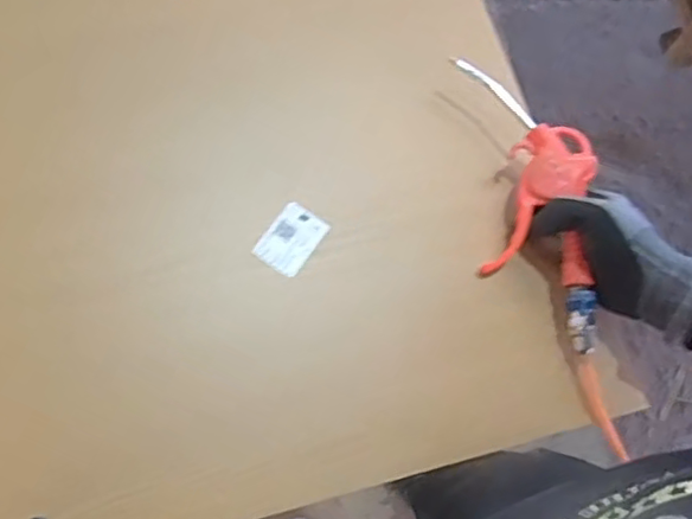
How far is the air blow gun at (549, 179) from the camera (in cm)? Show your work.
Endpoints: (456, 60), (590, 352)
Real span ≈ 27.4 cm
Apparent span = √((590 - 456)² + (352 - 60)²) = 321 px
Focal length ≈ 670 px
Distance from the camera = focal length × real span / apparent span = 670 × 27.4 / 321 = 57.2 cm
